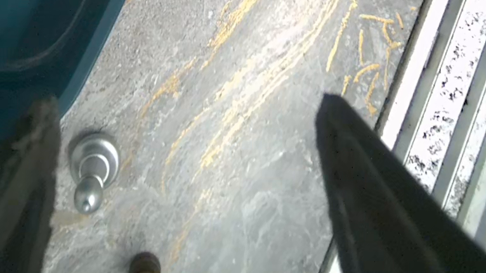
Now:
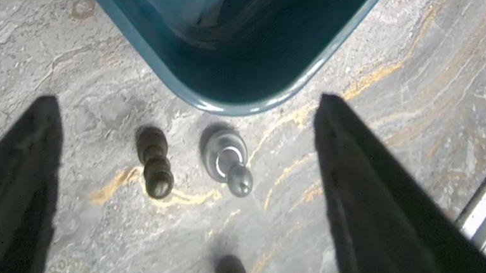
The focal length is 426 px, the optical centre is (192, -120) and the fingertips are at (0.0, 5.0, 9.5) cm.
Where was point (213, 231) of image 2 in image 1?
[113, 238]
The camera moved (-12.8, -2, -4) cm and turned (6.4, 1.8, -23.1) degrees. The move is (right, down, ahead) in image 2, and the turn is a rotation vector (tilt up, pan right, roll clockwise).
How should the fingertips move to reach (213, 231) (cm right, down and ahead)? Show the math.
In image 1: (113, 238)
Lens distortion: small
With the camera's turn undone = (113, 238) rotated by (-6.4, -1.8, 23.1) degrees = (-70, 259)
Disparity in x = -70 - 213 = -283 px
Pixels from centre = -70 - 192 = -262 px
Depth = (focal length * move right - pixels from centre * move ahead) / disparity = (426 * (-12.8) - (-262) * (-4)) / (-283) = (-5452.8 - 1048) / (-283) = -6500.8 / (-283) = 23.0 cm
Right of the camera ≈ 1.2 cm
Down from the camera ≈ 17.8 cm
Offset = (right, down, depth) - fingertips = (1.2, 17.8, 23.0) - (0.0, 5.0, 9.5) = (1.2, 12.8, 13.5) cm
Would closing now pinch that exact spot? no
